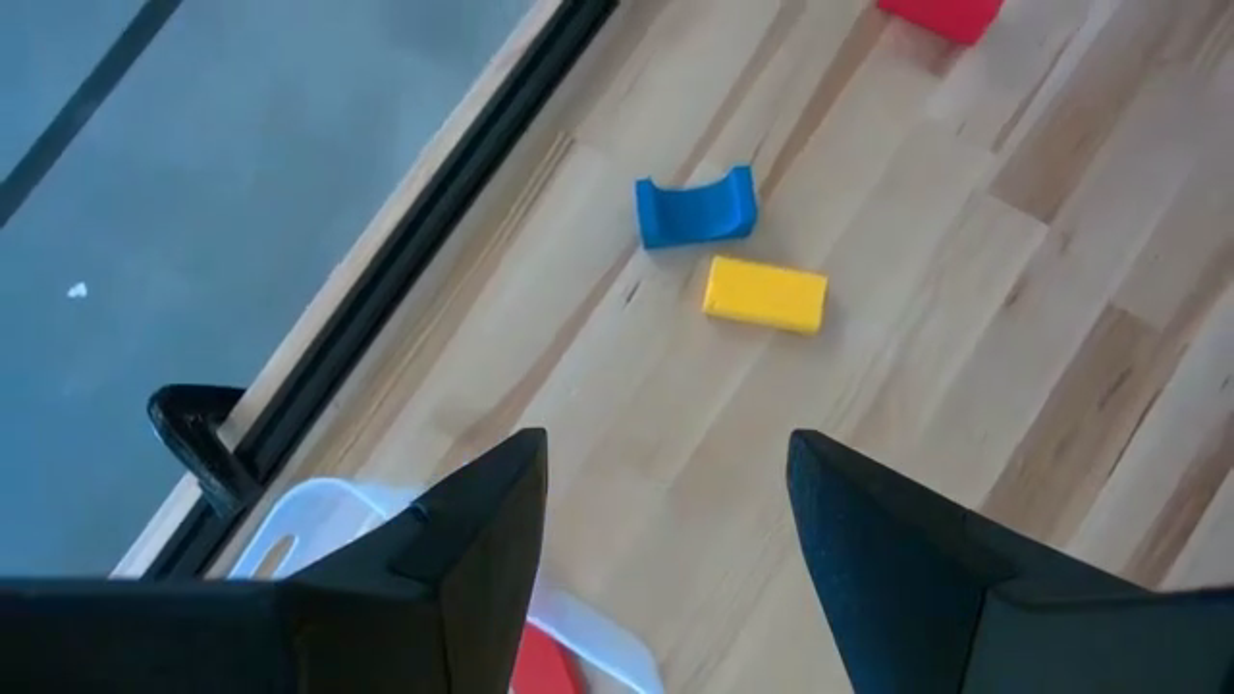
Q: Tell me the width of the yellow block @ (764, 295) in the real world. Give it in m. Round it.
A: 0.03 m
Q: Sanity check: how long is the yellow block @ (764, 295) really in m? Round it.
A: 0.06 m
